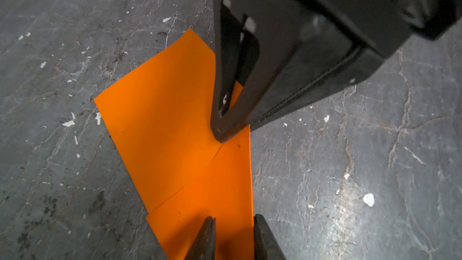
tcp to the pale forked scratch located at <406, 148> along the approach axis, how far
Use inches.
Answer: 1.5 in
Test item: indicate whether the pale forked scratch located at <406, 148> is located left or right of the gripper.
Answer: right
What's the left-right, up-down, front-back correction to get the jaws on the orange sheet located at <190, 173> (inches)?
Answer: left 1.1 in, up 0.4 in and forward 1.2 in
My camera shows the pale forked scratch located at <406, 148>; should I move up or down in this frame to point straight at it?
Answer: up
